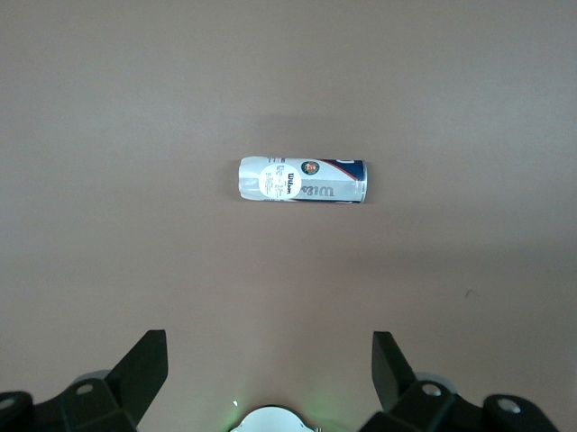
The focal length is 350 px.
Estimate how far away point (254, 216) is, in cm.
65.9
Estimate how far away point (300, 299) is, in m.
0.687
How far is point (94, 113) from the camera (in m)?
0.626
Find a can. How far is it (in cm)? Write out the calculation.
Pixel: (267, 179)
Opposite edges: (239, 178), (366, 181)
Size in pixels = √((366 - 239)² + (181 - 178)²) = 127 px
Actual size ≈ 20.9 cm
Distance from the camera = focal length × actual size / size in pixels = 350 × 20.9 / 127 = 57.6 cm
